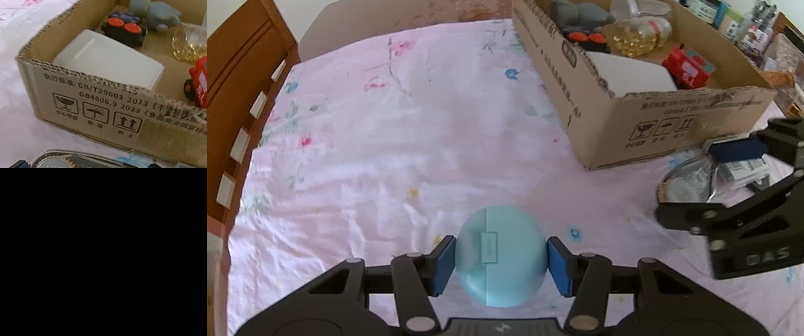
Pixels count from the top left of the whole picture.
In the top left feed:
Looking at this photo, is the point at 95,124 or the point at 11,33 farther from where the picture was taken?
point at 11,33

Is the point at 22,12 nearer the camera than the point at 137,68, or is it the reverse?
point at 137,68

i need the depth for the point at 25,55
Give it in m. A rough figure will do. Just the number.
0.15

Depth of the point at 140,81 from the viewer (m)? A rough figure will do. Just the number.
0.17

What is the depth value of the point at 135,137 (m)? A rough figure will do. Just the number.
0.16

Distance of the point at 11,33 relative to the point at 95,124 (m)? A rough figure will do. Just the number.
0.21

